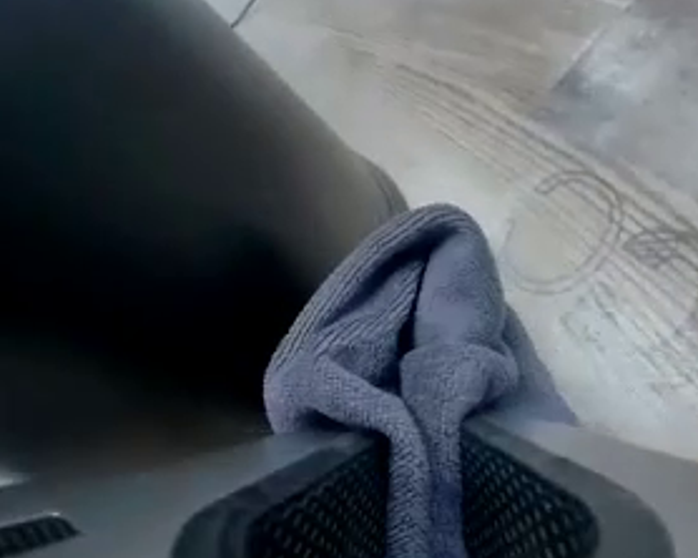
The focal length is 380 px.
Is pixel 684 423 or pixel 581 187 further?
pixel 581 187

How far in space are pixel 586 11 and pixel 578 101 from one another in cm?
8.2

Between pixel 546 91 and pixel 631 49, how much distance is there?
2.26 inches

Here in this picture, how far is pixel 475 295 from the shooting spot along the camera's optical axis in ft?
0.341

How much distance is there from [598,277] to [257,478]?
140 mm

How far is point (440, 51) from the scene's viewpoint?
23.6cm

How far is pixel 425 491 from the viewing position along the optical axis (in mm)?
98

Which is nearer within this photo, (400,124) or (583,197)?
(583,197)

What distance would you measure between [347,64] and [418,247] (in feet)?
0.845

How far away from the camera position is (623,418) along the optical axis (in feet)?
0.379

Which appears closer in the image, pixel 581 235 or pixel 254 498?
pixel 254 498

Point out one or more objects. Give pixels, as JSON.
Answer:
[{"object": "black trash bin", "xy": [8, 142]}]

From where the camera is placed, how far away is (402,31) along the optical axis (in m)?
0.270

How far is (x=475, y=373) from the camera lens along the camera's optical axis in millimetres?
102

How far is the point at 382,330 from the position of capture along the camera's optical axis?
4.28 inches

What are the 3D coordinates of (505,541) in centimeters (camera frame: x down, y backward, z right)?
(6.5, -7.9, 3.4)

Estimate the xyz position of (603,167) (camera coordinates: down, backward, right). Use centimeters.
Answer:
(-5.0, -14.5, 11.7)

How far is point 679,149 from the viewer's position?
124 mm
